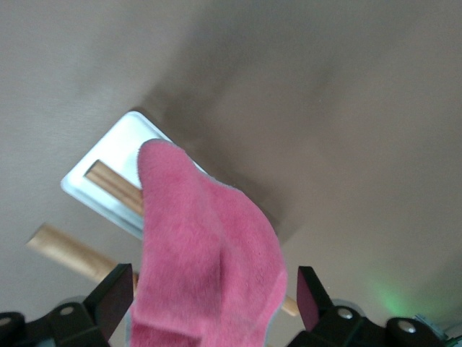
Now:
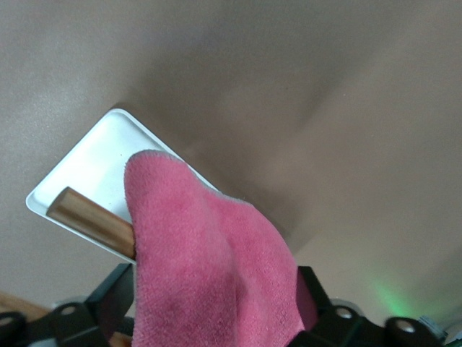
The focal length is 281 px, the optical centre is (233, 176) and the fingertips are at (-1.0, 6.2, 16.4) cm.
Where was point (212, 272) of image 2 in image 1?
[201, 230]
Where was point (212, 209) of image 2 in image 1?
[206, 190]
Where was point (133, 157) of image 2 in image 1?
[144, 144]
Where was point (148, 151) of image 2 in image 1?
[155, 139]
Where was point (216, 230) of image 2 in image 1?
[208, 206]
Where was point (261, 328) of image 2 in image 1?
[242, 283]
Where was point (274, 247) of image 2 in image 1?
[258, 225]
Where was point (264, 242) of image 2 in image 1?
[250, 220]
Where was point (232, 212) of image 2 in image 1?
[224, 195]
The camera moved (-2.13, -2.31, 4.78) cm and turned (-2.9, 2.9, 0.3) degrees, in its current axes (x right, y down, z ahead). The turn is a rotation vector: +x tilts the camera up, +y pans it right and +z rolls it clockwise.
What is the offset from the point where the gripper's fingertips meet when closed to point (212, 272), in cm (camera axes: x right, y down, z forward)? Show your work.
In image 1: (201, 230)
Lens distortion: small
Without the rotation = (201, 230) rotated by (2.9, -2.9, -0.3) degrees = (187, 216)
Shift in y = 216 - 272 = -56 px
Pixels from centre = 216 - 176 = 40 px
Depth = (focal length * move down - pixels from centre * move ahead) / shift = (281 * (-2.31) - 40 * 4.78) / (-56) = (-649.11 - 191.2) / (-56) = -840.31 / (-56) = 15.0 cm
Right of the camera = (x - centre x) * depth / focal length = (212 - 233) * 15.0 / 281 = -1.1 cm
Down from the camera = (y - centre y) * depth / focal length = (272 - 176) * 15.0 / 281 = 5.1 cm
From the fingertips = (right, down, depth) - fingertips = (-1.1, 5.1, 15.0) - (-1.0, 6.2, 16.4) = (-0.1, -1.1, -1.4) cm
Between the fingers? maybe
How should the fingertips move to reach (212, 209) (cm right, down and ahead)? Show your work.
In image 1: (206, 190)
Lens distortion: small
Without the rotation = (206, 190) rotated by (2.9, -2.9, -0.3) degrees = (192, 176)
Shift in y = 176 - 209 = -33 px
Pixels from centre = 176 - 176 = 0 px
Depth = (focal length * move down - pixels from centre * move ahead) / shift = (281 * (-2.31) - 0 * 4.78) / (-33) = (-649.11 - 0) / (-33) = -649.11 / (-33) = 19.7 cm
Right of the camera = (x - centre x) * depth / focal length = (212 - 233) * 19.7 / 281 = -1.5 cm
Down from the camera = (y - centre y) * depth / focal length = (209 - 176) * 19.7 / 281 = 2.3 cm
From the fingertips = (right, down, depth) - fingertips = (-1.5, 2.3, 19.7) - (-1.0, 6.2, 16.4) = (-0.5, -3.9, 3.3) cm
Between the fingers? no
